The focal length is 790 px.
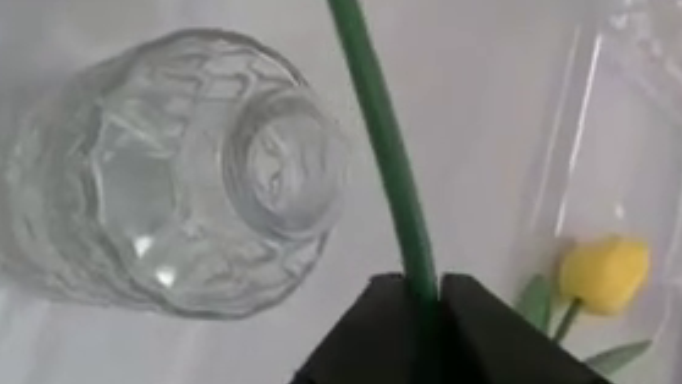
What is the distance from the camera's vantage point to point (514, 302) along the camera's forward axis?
360 millimetres

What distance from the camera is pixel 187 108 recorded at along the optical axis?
0.161 metres

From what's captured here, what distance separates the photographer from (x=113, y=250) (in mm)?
159

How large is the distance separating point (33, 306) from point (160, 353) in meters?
0.043

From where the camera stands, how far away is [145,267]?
0.520 feet

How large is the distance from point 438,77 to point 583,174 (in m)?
0.111

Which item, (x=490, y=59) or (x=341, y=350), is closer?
(x=341, y=350)

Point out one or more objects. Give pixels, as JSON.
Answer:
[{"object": "clear cut-glass vase", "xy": [157, 174]}, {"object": "thin green stem", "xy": [411, 265]}]

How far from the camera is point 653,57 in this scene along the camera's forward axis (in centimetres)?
45.4

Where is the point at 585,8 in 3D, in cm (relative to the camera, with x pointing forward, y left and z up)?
(41.1, -12.8, 9.6)

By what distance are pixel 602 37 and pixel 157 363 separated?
29.5cm

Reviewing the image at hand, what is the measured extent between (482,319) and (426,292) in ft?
0.036

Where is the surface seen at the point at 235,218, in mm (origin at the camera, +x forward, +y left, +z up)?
(157, 21, -5)

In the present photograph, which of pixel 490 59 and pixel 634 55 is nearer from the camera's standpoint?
pixel 490 59

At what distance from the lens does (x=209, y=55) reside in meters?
0.169

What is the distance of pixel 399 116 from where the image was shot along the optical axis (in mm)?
320

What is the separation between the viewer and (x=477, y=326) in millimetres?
86

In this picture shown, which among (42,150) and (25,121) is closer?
(42,150)
